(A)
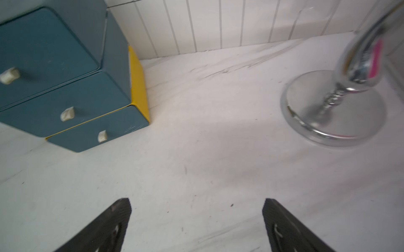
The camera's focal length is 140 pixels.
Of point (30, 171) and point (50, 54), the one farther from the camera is point (30, 171).
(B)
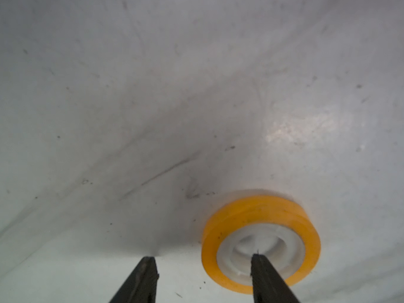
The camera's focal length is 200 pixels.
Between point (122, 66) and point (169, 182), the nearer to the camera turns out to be point (122, 66).
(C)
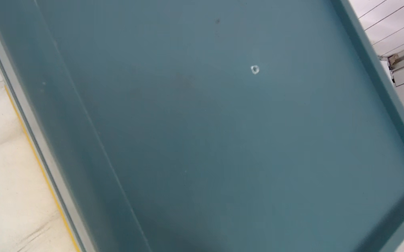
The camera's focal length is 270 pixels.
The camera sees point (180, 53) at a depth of 11 centimeters.
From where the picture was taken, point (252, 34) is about 14 centimeters away.
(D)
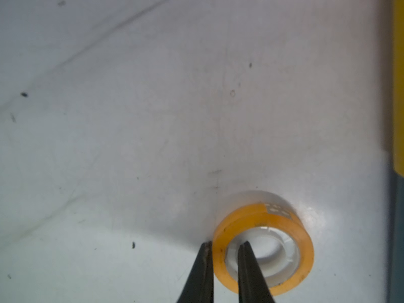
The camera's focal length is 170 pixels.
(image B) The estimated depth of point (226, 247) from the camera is 9 centimeters.
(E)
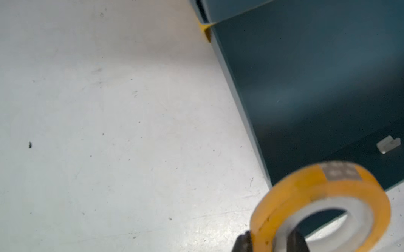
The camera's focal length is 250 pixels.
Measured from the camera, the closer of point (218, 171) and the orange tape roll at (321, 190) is the orange tape roll at (321, 190).
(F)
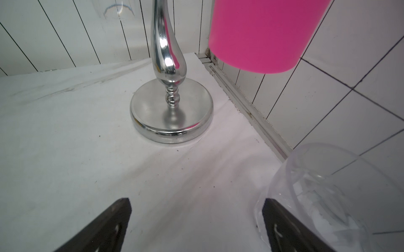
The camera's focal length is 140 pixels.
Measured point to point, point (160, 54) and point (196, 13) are 25 centimeters apart.
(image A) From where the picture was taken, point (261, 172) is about 24 centimeters away.
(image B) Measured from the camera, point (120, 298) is 7 centimeters away.
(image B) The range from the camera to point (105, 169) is 8 centimeters.
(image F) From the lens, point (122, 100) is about 28 centimeters away.
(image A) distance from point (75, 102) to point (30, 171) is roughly 26 centimeters
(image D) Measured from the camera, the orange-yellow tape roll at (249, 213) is 8 centimeters away.
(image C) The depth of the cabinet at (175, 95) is 11 centimeters.
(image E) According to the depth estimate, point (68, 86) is 19 centimeters from the camera.
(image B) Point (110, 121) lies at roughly 7 centimeters from the camera.
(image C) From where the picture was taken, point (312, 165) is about 13 centimeters away.
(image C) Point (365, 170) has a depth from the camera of 15 centimeters.
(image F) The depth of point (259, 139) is 24 centimeters.
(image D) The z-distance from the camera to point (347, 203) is 8 centimeters.
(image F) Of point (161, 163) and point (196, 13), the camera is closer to point (161, 163).
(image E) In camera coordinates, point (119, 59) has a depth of 19 centimeters.
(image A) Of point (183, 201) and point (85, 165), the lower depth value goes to point (183, 201).
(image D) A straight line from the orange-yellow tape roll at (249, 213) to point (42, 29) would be 11 centimeters long.
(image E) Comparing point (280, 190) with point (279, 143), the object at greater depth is point (279, 143).
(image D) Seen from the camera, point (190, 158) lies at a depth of 8 centimeters.
